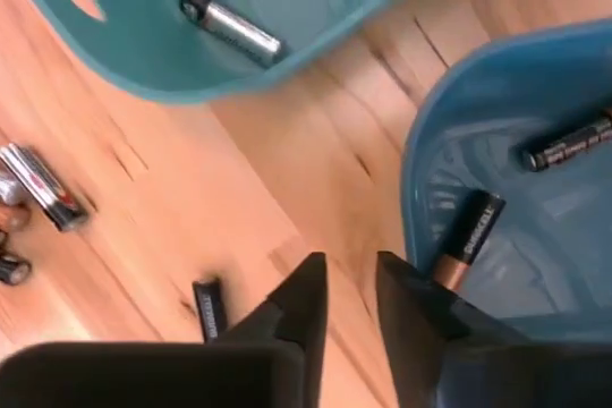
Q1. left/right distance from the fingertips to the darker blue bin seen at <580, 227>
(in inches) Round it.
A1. 4 right

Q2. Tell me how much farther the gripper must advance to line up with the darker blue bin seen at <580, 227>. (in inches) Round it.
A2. 2

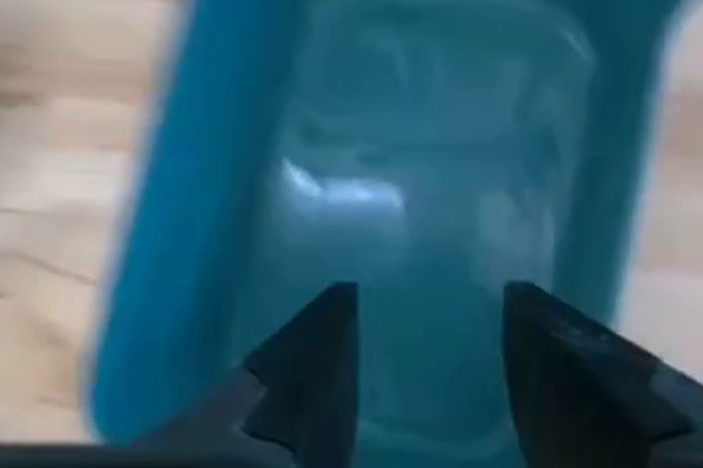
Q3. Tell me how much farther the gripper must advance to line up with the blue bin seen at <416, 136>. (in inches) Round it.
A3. 6

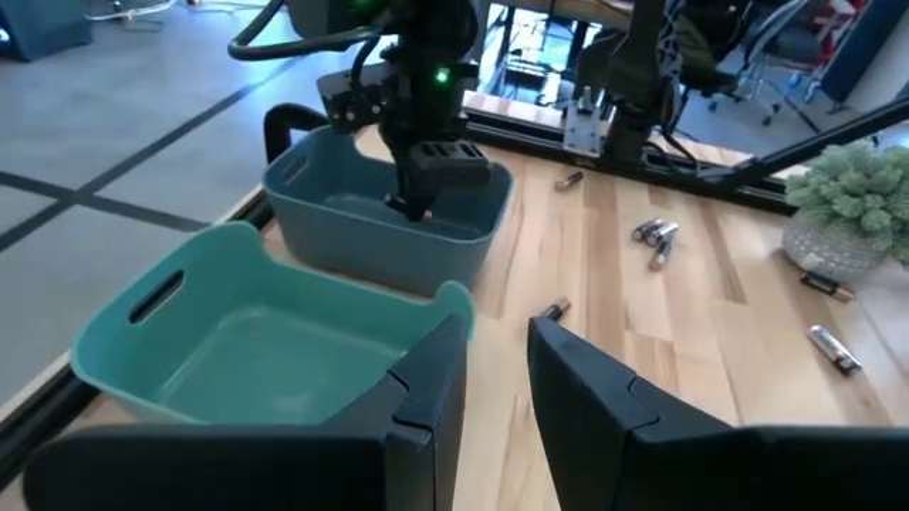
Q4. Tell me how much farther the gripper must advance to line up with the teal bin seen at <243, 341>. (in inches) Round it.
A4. 8

